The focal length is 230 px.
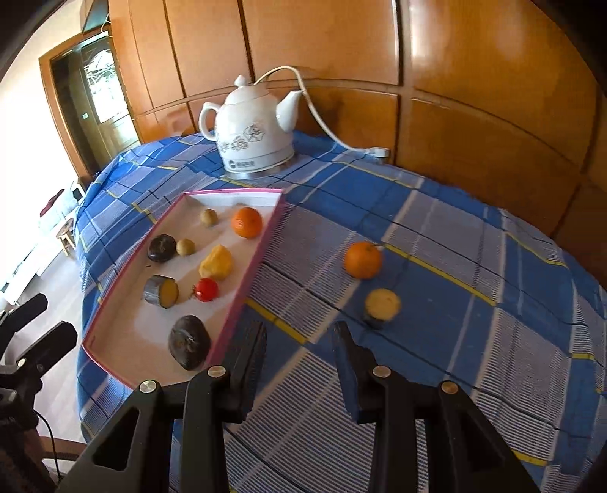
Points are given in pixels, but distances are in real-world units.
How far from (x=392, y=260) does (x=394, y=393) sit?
0.22m

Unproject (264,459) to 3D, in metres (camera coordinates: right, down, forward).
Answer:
(-0.028, 0.159, 0.140)

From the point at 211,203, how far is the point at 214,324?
223mm

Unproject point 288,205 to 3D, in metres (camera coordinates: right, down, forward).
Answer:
(-0.015, -0.089, 0.341)

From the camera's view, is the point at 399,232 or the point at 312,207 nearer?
the point at 399,232

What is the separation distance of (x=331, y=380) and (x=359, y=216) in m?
0.22

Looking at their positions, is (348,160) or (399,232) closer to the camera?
(399,232)

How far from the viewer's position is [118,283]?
247 millimetres

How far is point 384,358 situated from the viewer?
193mm

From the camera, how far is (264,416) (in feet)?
0.55

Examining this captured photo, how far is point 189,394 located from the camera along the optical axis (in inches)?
2.46

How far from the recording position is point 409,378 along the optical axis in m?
0.18

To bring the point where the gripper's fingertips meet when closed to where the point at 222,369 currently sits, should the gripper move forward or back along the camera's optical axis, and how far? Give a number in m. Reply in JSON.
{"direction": "back", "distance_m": 0.052}

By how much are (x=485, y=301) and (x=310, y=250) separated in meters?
0.23

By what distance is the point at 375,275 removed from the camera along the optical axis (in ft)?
0.83

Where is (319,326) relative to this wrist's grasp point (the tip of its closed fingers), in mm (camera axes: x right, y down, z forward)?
(19, 23, 91)

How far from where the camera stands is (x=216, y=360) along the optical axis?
0.599 ft

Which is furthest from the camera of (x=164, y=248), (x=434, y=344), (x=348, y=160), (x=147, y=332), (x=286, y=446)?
(x=348, y=160)

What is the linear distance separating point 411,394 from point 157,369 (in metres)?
0.24

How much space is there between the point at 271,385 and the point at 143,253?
26.2cm

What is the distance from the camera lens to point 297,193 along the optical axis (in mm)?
359

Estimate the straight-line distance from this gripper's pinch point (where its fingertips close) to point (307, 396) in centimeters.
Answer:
9.0

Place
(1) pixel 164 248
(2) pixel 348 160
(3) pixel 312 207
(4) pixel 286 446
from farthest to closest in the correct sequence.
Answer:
1. (2) pixel 348 160
2. (3) pixel 312 207
3. (1) pixel 164 248
4. (4) pixel 286 446

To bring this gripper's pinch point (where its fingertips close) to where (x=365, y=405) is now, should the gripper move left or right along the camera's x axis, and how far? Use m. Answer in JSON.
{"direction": "right", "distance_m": 0.021}

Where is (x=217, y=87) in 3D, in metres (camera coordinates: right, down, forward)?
(-0.254, -0.554, 0.535)

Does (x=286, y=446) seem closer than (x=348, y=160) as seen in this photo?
Yes

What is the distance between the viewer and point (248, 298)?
0.24 metres
